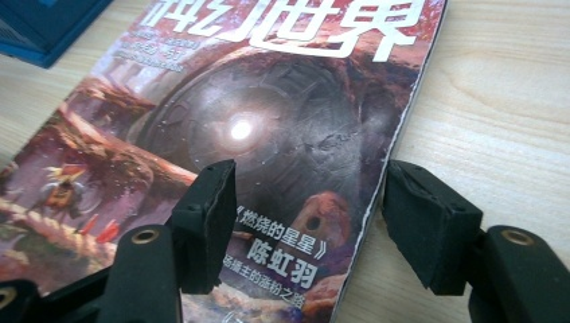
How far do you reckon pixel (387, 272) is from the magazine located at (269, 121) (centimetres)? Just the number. 7.9
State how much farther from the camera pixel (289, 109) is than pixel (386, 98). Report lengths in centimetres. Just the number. 2.4
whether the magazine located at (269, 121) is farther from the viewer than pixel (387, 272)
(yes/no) Yes.
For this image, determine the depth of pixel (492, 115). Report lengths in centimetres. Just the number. 11.7
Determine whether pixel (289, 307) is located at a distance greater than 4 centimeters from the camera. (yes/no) Yes.
